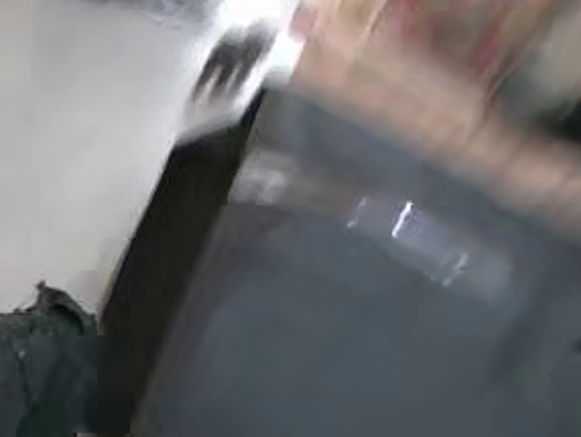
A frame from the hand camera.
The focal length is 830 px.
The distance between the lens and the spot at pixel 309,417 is 29.3 centimetres.
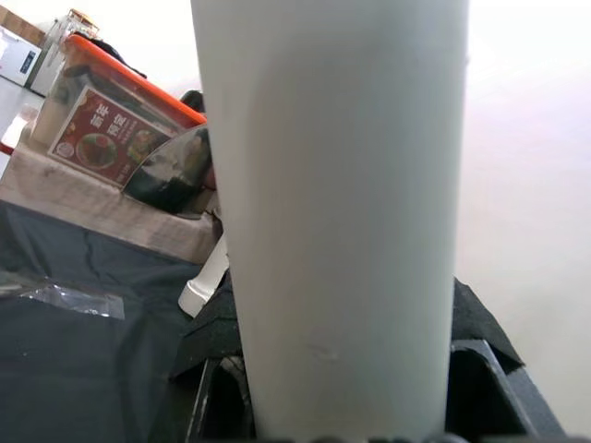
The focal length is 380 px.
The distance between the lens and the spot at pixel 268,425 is 6.3 centimetres.
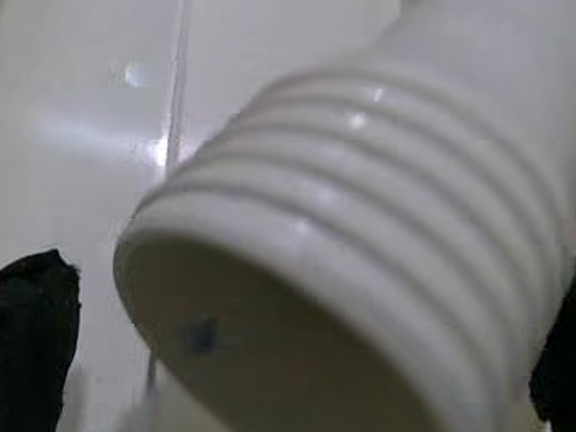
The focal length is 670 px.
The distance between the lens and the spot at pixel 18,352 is 7.6 centimetres.
